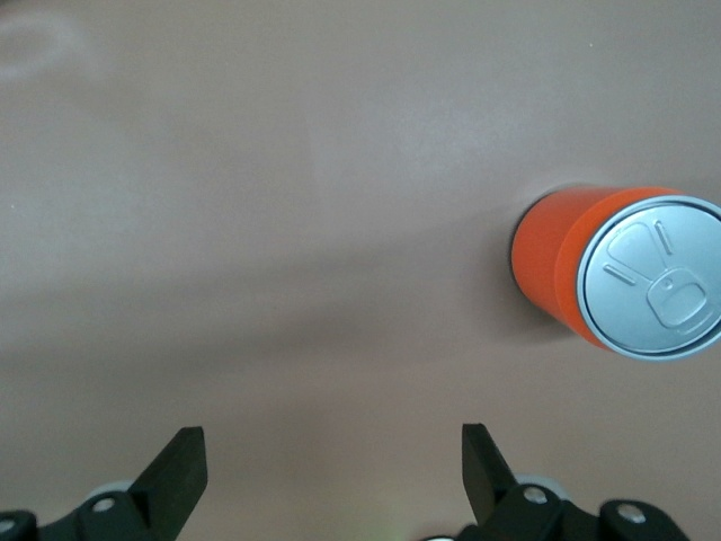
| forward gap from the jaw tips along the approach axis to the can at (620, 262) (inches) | 10.2 |
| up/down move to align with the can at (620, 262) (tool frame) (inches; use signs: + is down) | -1.6 |
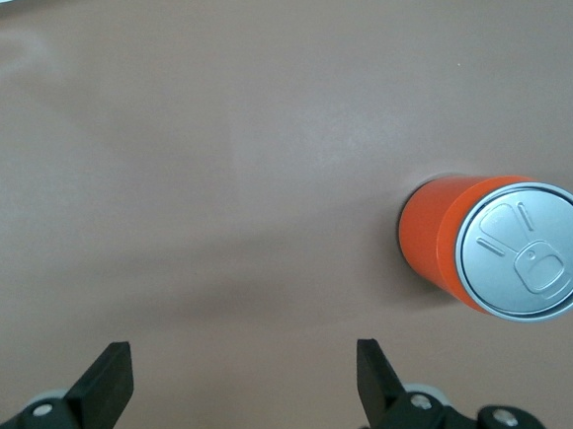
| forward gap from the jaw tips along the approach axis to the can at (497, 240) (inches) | 10.8 |
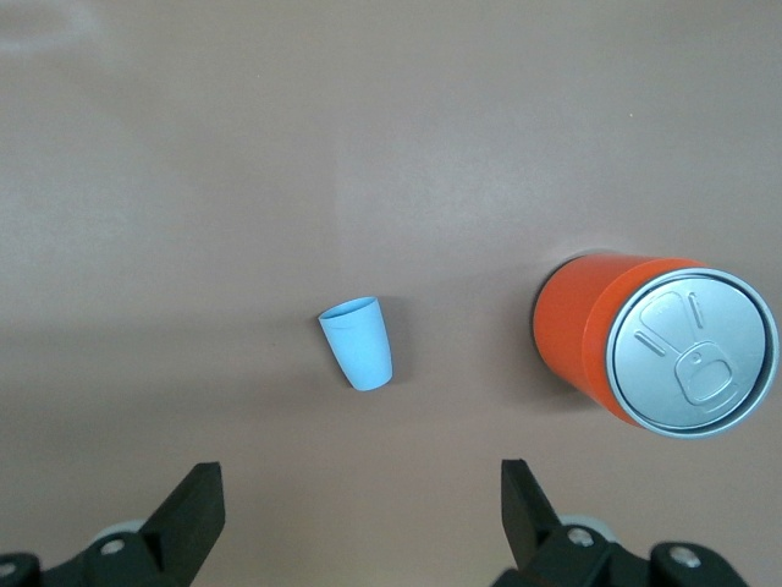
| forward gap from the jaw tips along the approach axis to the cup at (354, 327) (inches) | 16.1 |
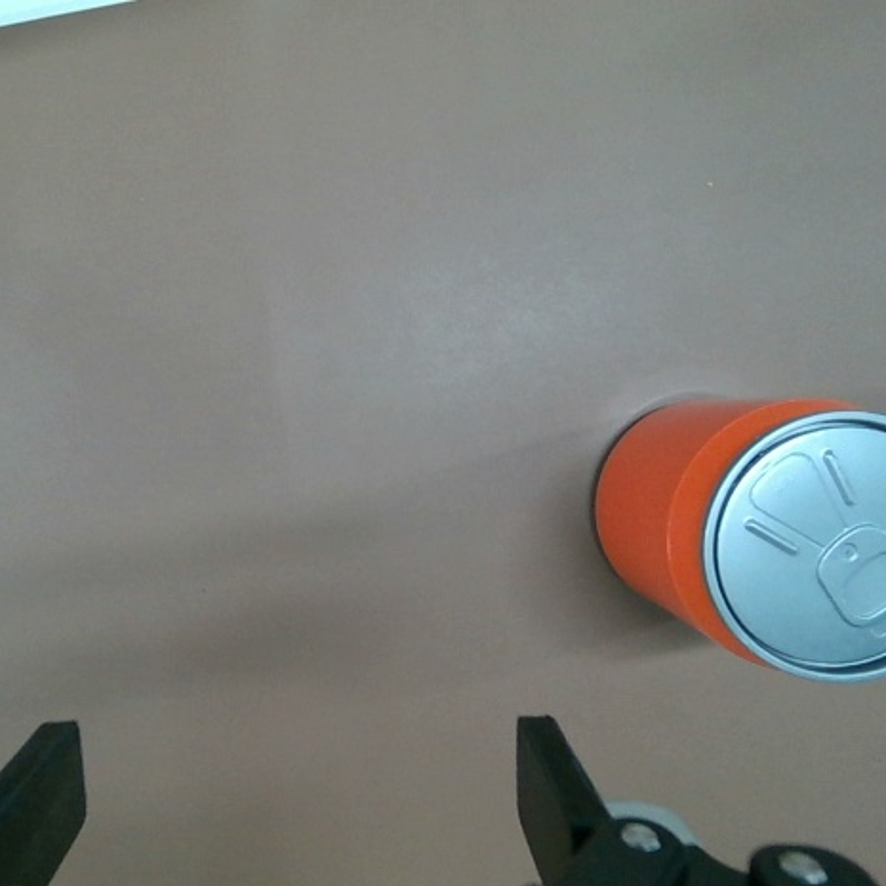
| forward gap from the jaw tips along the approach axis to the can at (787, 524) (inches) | 10.7 |
